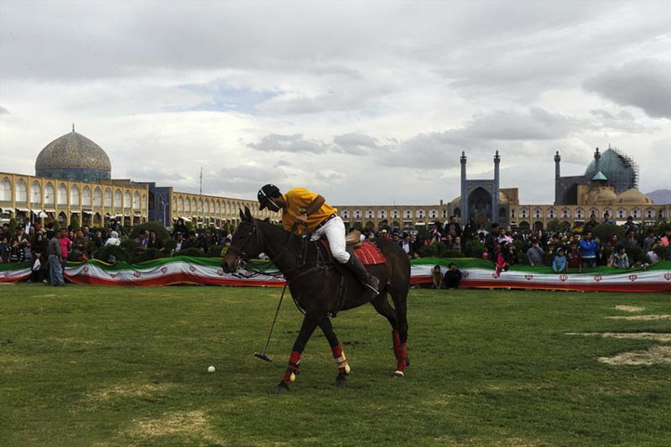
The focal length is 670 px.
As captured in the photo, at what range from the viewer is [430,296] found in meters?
16.7

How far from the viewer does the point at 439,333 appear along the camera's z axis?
10711 mm

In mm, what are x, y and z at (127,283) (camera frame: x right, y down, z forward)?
(-6370, 1846, 20438)

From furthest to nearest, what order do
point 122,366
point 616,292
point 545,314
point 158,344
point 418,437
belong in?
point 616,292 → point 545,314 → point 158,344 → point 122,366 → point 418,437

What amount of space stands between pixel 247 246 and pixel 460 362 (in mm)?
3078

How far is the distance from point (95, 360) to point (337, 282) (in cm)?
339

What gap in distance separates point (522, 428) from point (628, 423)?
0.93 metres

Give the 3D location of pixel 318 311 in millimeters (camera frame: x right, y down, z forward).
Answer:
(-183, 936, 7105)

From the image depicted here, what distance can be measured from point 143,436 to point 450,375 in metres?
3.59

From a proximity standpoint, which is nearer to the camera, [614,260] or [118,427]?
[118,427]

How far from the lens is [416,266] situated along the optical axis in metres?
19.4

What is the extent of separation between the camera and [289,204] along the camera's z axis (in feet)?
24.4

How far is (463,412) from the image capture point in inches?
235

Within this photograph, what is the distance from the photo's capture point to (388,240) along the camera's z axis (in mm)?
8602

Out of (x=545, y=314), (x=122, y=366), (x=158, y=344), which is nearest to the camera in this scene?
(x=122, y=366)

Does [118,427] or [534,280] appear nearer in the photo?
[118,427]

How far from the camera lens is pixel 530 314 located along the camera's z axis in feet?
42.4

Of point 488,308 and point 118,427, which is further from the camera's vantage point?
point 488,308

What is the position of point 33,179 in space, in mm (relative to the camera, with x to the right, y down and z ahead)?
(-35536, -5239, 78812)

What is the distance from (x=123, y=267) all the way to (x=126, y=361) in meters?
12.9

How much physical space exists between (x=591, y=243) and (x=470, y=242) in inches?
139

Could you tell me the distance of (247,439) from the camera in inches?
205

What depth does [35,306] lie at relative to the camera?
559 inches
